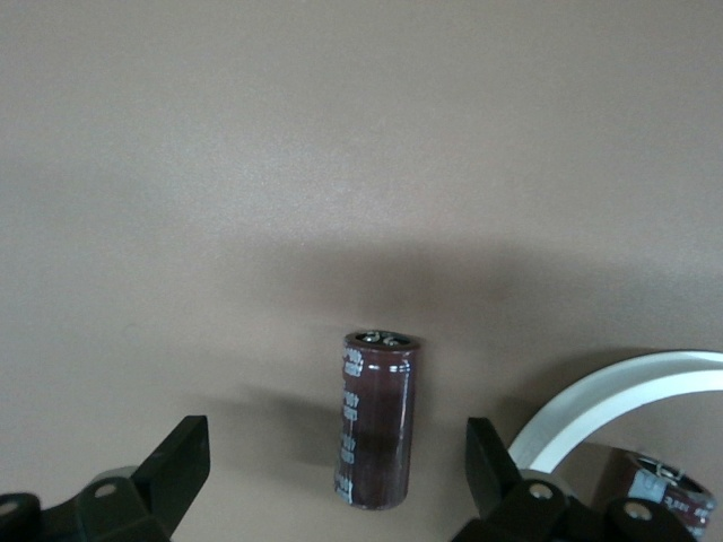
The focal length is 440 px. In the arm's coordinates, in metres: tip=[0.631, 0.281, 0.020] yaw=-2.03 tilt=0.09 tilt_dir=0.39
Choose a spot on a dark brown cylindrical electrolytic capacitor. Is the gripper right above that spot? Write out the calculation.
Dark brown cylindrical electrolytic capacitor: at (380, 358)
Where the gripper would land: (338, 438)
Offset right in the picture ≈ 0.017 m
Offset up in the picture ≈ 0.032 m
Picture right, in the arm's axes = (cos(yaw), sin(yaw)) = (cos(-2.03), sin(-2.03)) = (-0.443, -0.896)
Picture up, in the arm's axes = (-sin(yaw), cos(yaw)) = (0.896, -0.443)
Move = offset right × picture right + offset up × picture up = 0.017 × (-0.443, -0.896) + 0.032 × (0.896, -0.443) = (0.021, -0.029) m
New position = tip + move = (0.631, 0.281) + (0.021, -0.029) = (0.652, 0.252) m
Distance to move = √(0.021² + (-0.029)²) = 0.036 m
Lined up (within 0.02 m)? 0.036 ≥ 0.02, so no
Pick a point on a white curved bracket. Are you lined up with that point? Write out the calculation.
White curved bracket: at (628, 384)
Where the gripper would land: (338, 438)
Offset right in the picture ≈ 0.108 m
Offset up in the picture ≈ 0.020 m
Picture right, in the arm's axes = (cos(yaw), sin(yaw)) = (cos(-2.03), sin(-2.03)) = (-0.443, -0.896)
Picture up, in the arm's axes = (-sin(yaw), cos(yaw)) = (0.896, -0.443)
Move = offset right × picture right + offset up × picture up = 0.108 × (-0.443, -0.896) + 0.020 × (0.896, -0.443) = (-0.030, -0.106) m
New position = tip + move = (0.631, 0.281) + (-0.030, -0.106) = (0.601, 0.175) m
Distance to move = √((-0.030)² + (-0.106)²) = 0.110 m
Lined up (within 0.02 m)? 0.110 ≥ 0.02, so no
